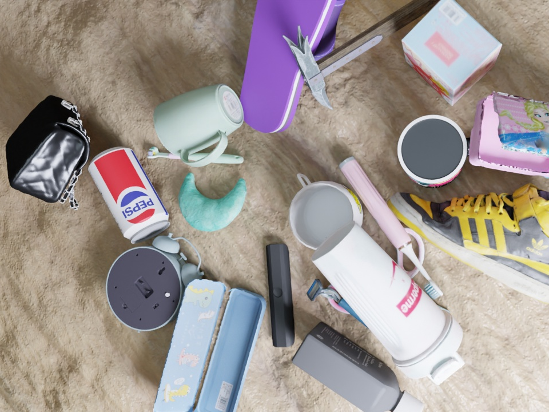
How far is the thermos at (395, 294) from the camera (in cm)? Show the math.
Edges: (335, 232), (451, 376)
Actual size across the view ≈ 22.7 cm
Size in pixels = √((451 - 335)² + (376 - 232)²) = 185 px
Focal length ≈ 520 px
Depth = focal length × actual size / size in pixels = 520 × 22.7 / 185 = 63.8 cm
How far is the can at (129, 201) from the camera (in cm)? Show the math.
Edges: (105, 150), (153, 237)
Actual size across the view ≈ 14.7 cm
Size in pixels = √((153 - 105)² + (237 - 150)²) = 99 px
Depth = focal length × actual size / size in pixels = 520 × 14.7 / 99 = 77.2 cm
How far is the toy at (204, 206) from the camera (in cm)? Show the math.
Edges: (178, 199), (245, 199)
Actual size across the view ≈ 9.9 cm
Size in pixels = 245 - 178 = 67 px
Depth = focal length × actual size / size in pixels = 520 × 9.9 / 67 = 76.8 cm
